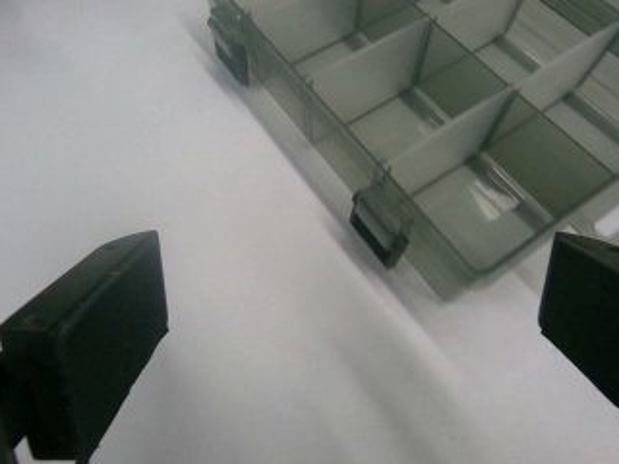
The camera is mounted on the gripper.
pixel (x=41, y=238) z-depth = 0.19 m
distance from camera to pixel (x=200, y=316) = 0.17 m
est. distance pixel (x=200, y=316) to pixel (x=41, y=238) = 0.08 m
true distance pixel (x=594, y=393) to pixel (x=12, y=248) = 0.24 m
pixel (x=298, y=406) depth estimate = 0.15 m
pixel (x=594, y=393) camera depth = 0.15 m
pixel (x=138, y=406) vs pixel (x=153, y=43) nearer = Pixel (x=138, y=406)
